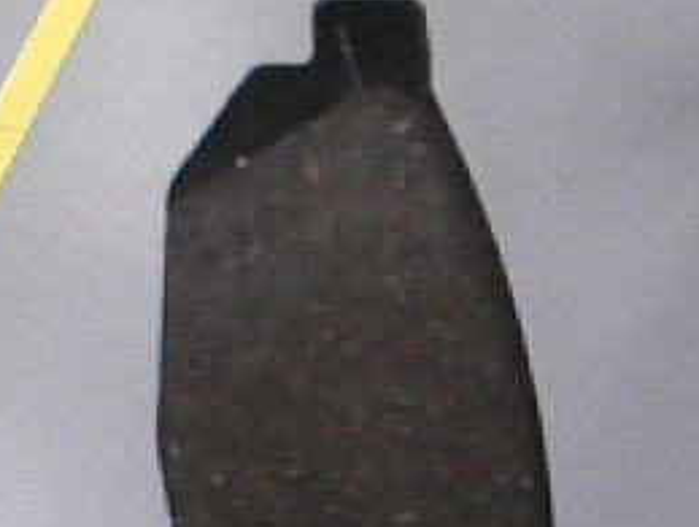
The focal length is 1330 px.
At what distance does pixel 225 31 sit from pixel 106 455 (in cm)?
61.8

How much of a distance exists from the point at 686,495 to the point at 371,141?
3.904ft

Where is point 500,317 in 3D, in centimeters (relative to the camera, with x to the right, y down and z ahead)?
(1.4, 0.5, 12.2)

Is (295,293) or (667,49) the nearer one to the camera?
(295,293)

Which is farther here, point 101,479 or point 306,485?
point 101,479

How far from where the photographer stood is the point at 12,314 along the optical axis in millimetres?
1386

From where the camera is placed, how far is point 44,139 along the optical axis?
1.551m

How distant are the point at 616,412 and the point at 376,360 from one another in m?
1.222

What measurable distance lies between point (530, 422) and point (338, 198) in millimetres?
27

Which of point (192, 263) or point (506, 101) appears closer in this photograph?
point (192, 263)

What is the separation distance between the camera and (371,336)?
11.9cm

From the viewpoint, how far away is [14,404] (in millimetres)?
1315

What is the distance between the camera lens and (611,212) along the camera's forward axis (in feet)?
4.832

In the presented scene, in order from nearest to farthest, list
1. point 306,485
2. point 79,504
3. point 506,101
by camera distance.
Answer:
point 306,485
point 79,504
point 506,101

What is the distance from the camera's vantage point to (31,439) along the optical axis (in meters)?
1.289

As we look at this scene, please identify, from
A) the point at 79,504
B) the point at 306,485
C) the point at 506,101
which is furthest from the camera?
the point at 506,101

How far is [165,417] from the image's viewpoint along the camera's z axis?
0.390 ft

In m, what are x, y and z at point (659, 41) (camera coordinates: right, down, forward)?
(0.379, -0.269, 1.648)

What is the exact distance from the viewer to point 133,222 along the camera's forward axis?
4.808 ft

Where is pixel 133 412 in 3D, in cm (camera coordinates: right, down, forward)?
(-21.2, 14.7, 130.4)

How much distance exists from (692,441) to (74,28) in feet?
2.964

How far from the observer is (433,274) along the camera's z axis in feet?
0.394
